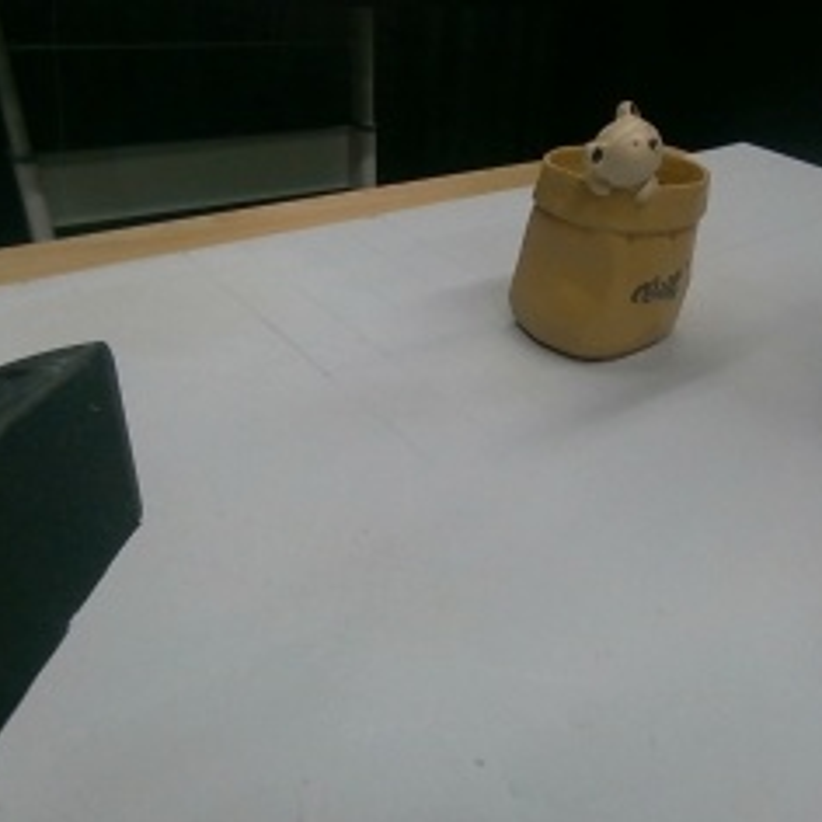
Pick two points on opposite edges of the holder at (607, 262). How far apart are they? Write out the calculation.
Real size ≈ 7.2 cm
Edge pixels: (527, 231), (686, 268)
Apparent size = sqrt((686 - 527)^2 + (268 - 231)^2) = 163 px
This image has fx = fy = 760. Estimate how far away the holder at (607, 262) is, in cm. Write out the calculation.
Distance = focal length * real size / apparent size = 760 * 7.2 / 163 = 33.6 cm
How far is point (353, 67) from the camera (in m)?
1.797
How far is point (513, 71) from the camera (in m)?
1.862
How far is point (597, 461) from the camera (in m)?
0.280
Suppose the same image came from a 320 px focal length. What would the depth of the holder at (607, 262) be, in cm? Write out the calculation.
Distance = focal length * real size / apparent size = 320 * 7.2 / 163 = 14.1 cm
